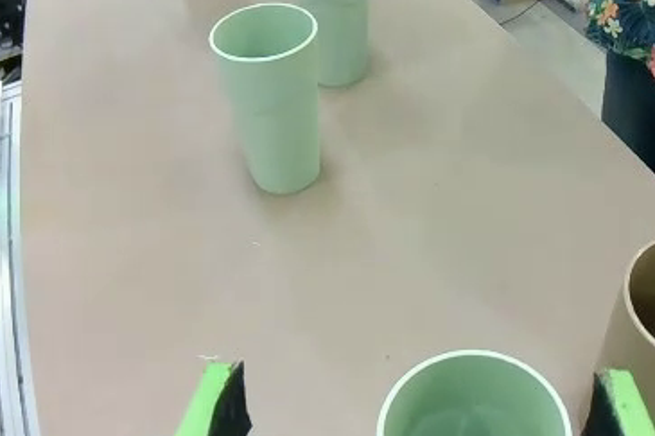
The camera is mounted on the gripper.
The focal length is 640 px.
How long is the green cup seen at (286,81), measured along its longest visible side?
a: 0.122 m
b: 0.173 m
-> b
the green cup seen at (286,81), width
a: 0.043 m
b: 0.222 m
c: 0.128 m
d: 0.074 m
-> d
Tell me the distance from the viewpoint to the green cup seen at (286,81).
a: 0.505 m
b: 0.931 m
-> a
